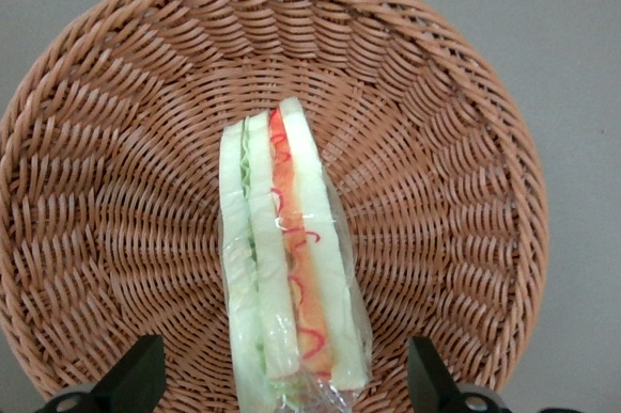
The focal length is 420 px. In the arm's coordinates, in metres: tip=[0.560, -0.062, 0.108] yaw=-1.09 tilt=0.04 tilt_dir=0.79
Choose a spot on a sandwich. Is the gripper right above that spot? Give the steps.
Sandwich: at (285, 269)
Spot straight below the gripper: (289, 343)
Error right in the picture ≈ 0.000 m
Error up in the picture ≈ 0.030 m
Picture right, in the arm's axes = (cos(yaw), sin(yaw)) = (cos(-1.09), sin(-1.09)) = (0.462, -0.887)
Picture up, in the arm's axes = (-sin(yaw), cos(yaw)) = (0.887, 0.462)
Move = error right × picture right + error up × picture up = 0.000 × (0.462, -0.887) + 0.030 × (0.887, 0.462) = (0.027, 0.014) m
Goal = tip + move = (0.560, -0.062) + (0.027, 0.014) = (0.587, -0.048) m
Length of the move = √(0.027² + 0.014²) = 0.030 m
Lined up (within 0.02 m)? 0.030 ≥ 0.02, so no
